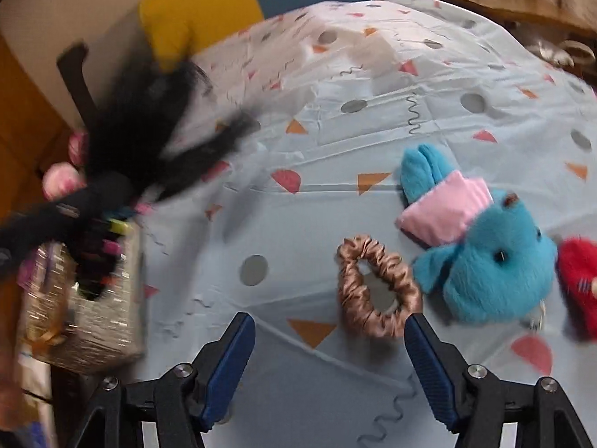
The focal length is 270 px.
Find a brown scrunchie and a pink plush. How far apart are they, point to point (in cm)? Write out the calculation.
Brown scrunchie: pixel (362, 318), depth ~ 15.8 cm
Pink plush: pixel (441, 218), depth ~ 16.8 cm
Difference across the image ~ 8.1 cm
Depth difference = 16.8 - 15.8 = 1.0 cm
Distance = sqrt(difference across the image**2 + depth difference**2) = sqrt(8.1**2 + 1.0**2) = 8.2 cm
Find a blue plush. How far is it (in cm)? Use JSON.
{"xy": [492, 276], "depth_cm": 12.0}
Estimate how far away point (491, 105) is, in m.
0.235
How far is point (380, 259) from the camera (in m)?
0.183
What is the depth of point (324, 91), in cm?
29.7
